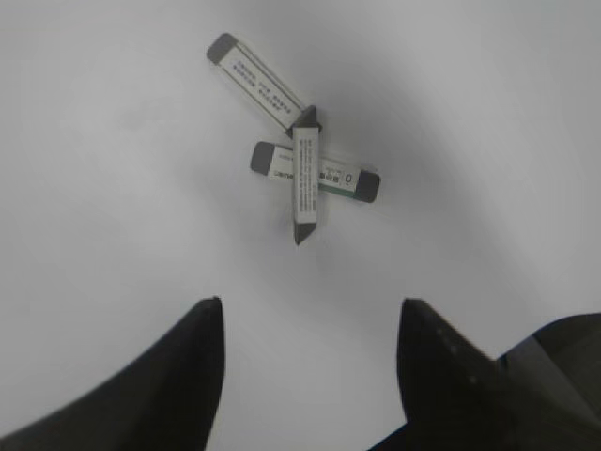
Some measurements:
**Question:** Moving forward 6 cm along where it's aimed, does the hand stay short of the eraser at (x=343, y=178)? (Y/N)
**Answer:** Y

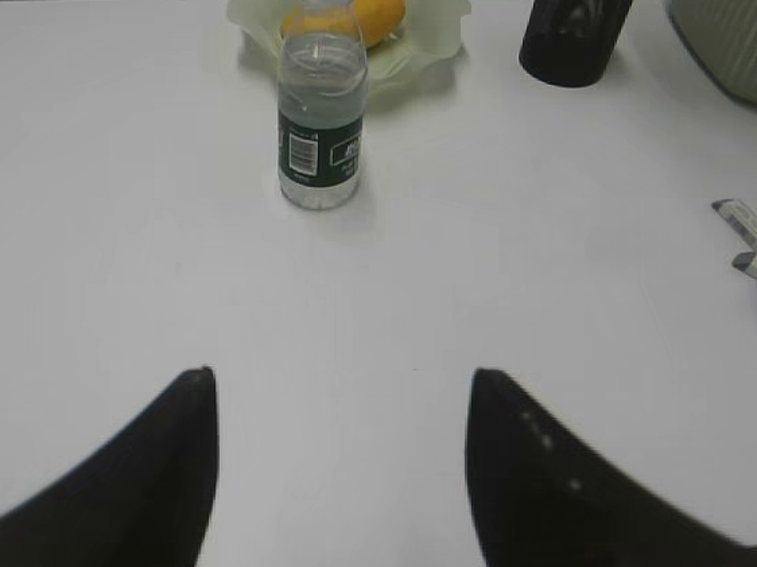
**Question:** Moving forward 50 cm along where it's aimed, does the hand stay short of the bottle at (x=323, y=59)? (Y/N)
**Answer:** N

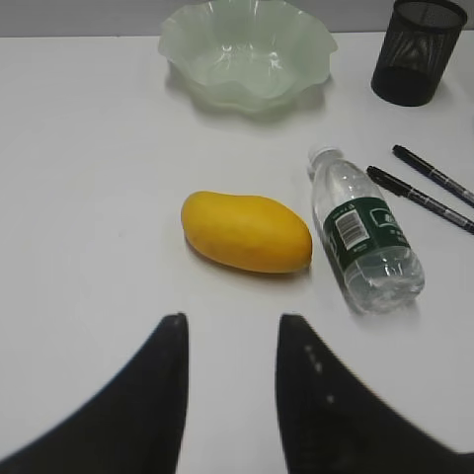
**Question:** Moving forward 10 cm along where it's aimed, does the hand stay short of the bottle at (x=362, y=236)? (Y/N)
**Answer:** Y

